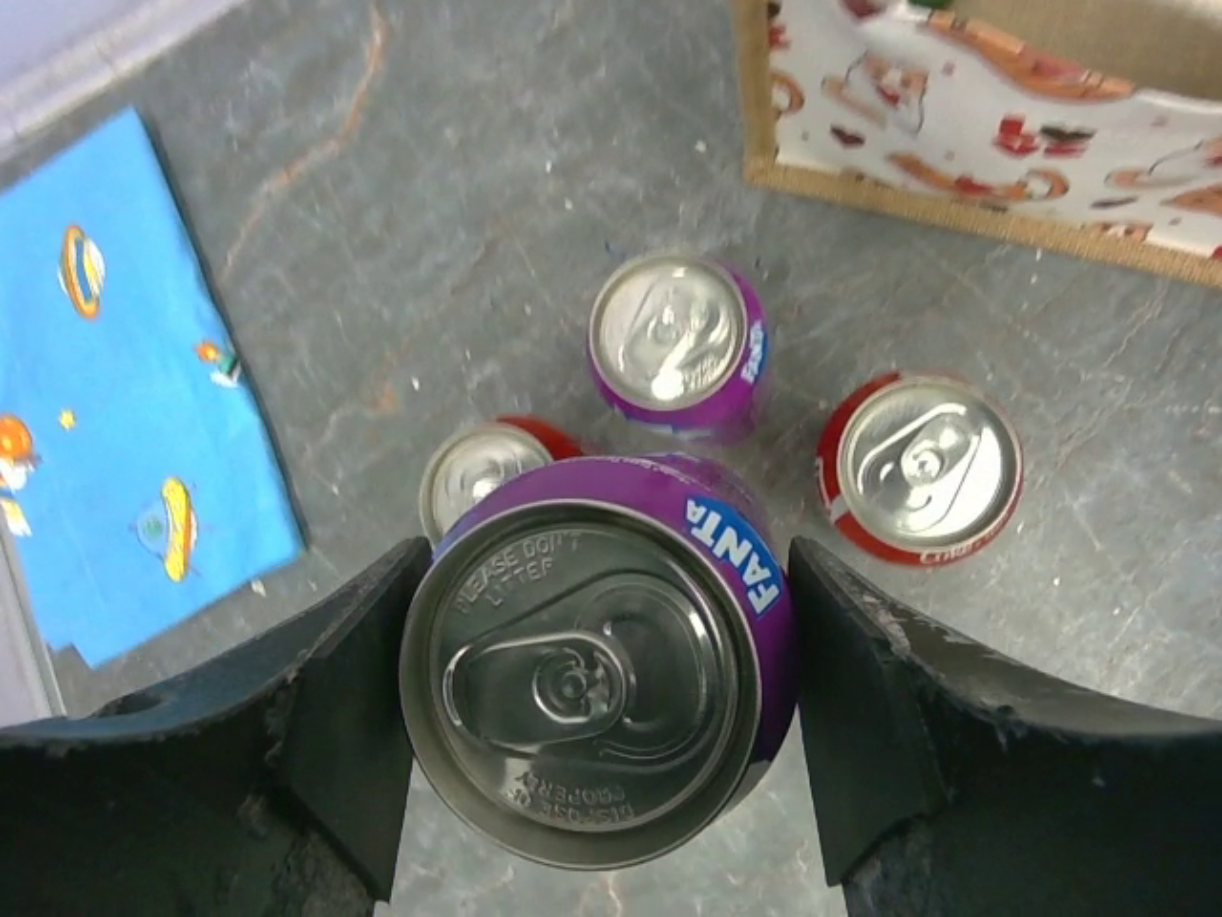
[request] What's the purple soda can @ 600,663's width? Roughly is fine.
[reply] 6 cm.
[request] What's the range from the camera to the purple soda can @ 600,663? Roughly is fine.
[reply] 11 cm.
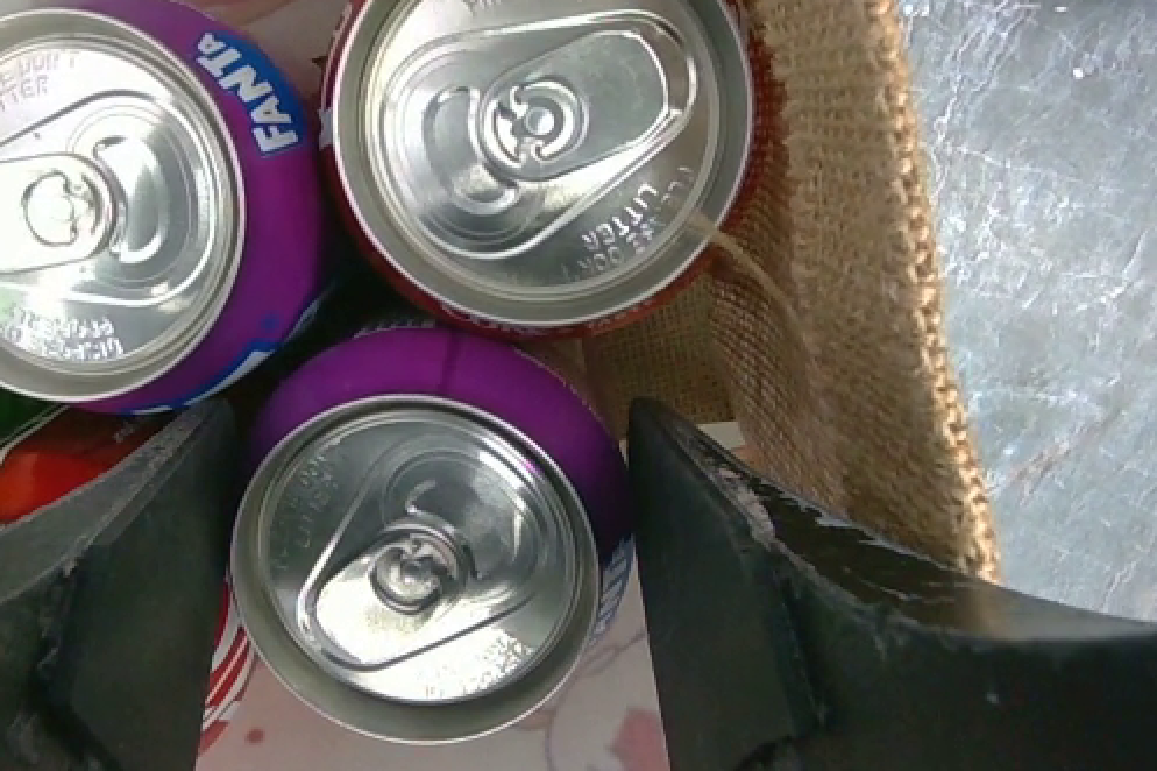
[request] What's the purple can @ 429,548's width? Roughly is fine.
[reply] 6 cm.
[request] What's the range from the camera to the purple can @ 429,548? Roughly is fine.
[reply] 13 cm.
